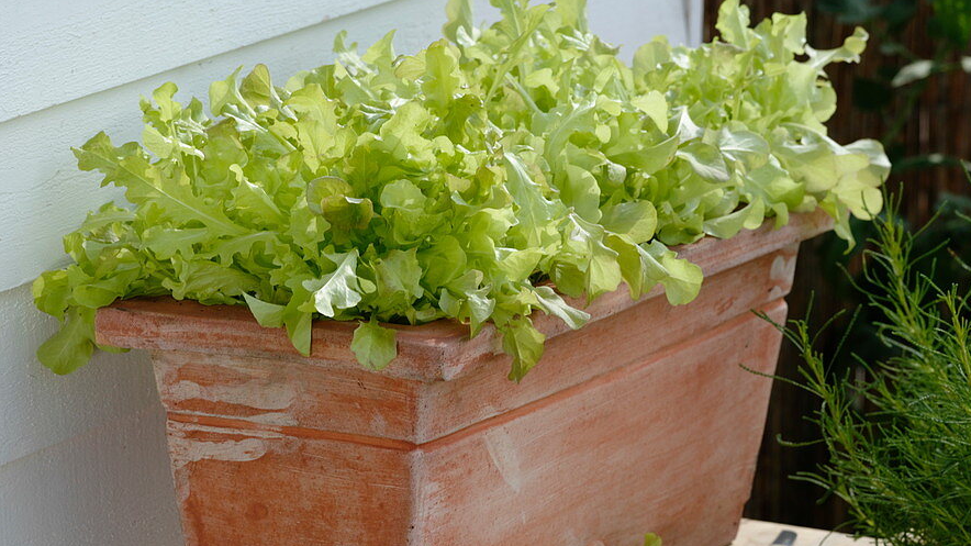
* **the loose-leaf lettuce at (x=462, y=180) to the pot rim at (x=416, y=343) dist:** 0.09 m
